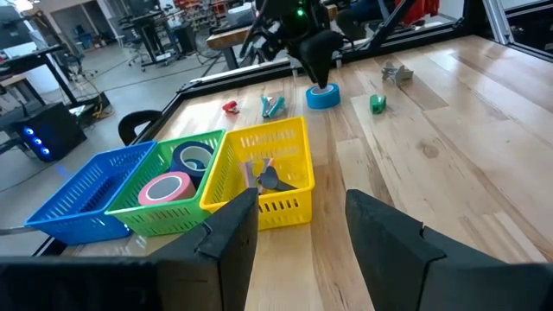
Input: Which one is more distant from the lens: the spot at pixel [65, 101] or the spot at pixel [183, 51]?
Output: the spot at pixel [183, 51]
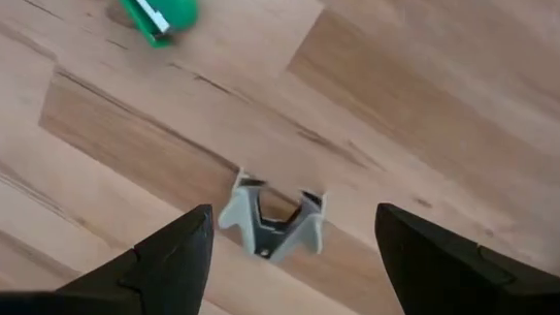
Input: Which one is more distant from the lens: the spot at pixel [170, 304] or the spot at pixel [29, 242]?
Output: the spot at pixel [29, 242]
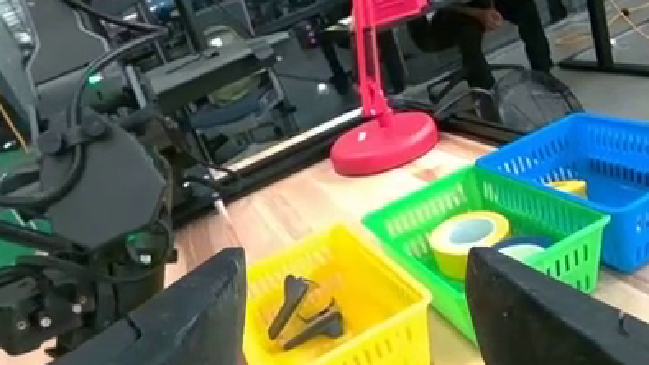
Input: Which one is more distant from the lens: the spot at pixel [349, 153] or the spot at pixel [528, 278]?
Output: the spot at pixel [349, 153]
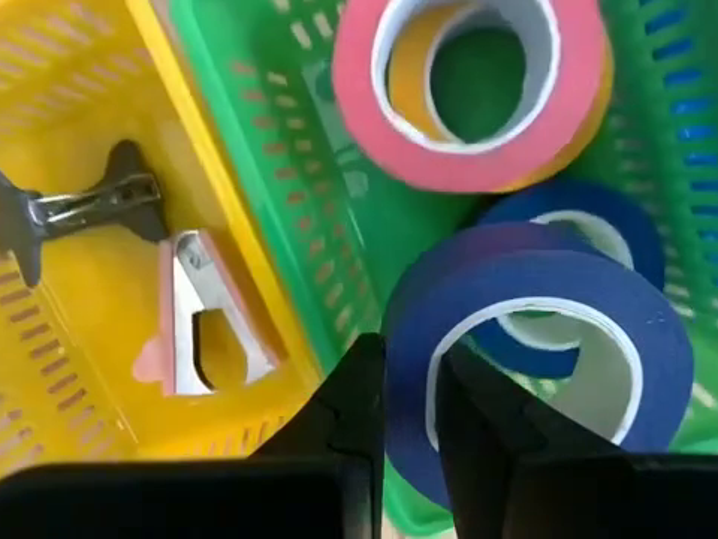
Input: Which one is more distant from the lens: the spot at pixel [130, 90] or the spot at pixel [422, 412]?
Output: the spot at pixel [130, 90]
